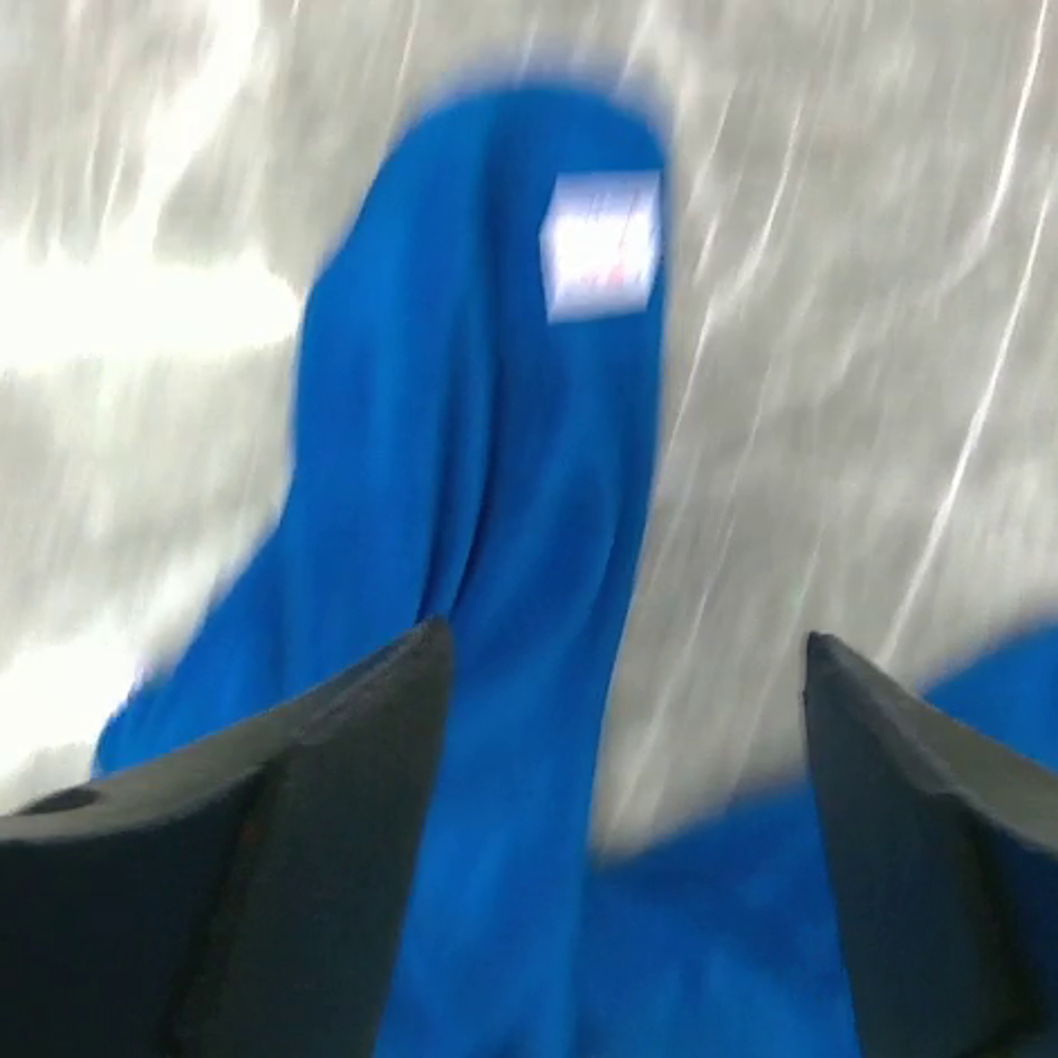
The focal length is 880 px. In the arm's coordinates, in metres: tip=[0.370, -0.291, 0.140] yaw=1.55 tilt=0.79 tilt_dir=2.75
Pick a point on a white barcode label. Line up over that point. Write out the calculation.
White barcode label: at (601, 240)
Going straight down, the gripper lands at: (513, 548)
Error right in the picture ≈ 0.029 m
Error up in the picture ≈ 0.089 m
Picture right, in the arm's axes = (cos(yaw), sin(yaw)) = (cos(1.55), sin(1.55)) = (0.021, 1.000)
Picture up, in the arm's axes = (-sin(yaw), cos(yaw)) = (-1.000, 0.021)
Move = error right × picture right + error up × picture up = 0.029 × (0.021, 1.000) + 0.089 × (-1.000, 0.021) = (-0.088, 0.031) m
New position = tip + move = (0.370, -0.291) + (-0.088, 0.031) = (0.282, -0.260) m
Length of the move = √((-0.088)² + 0.031²) = 0.093 m
Lined up to begin with (within 0.02 m)? 0.093 ≥ 0.02, so no
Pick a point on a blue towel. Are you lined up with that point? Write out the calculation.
Blue towel: at (476, 435)
Going straight down, the gripper lands at: (513, 548)
Error right in the picture ≈ -0.011 m
Error up in the picture ≈ 0.033 m
Picture right, in the arm's axes = (cos(yaw), sin(yaw)) = (cos(1.55), sin(1.55)) = (0.021, 1.000)
Picture up, in the arm's axes = (-sin(yaw), cos(yaw)) = (-1.000, 0.021)
Move = error right × picture right + error up × picture up = -0.011 × (0.021, 1.000) + 0.033 × (-1.000, 0.021) = (-0.033, -0.010) m
New position = tip + move = (0.370, -0.291) + (-0.033, -0.010) = (0.337, -0.301) m
Length of the move = √((-0.033)² + (-0.010)²) = 0.034 m
Lined up (within 0.02 m)? 0.034 ≥ 0.02, so no
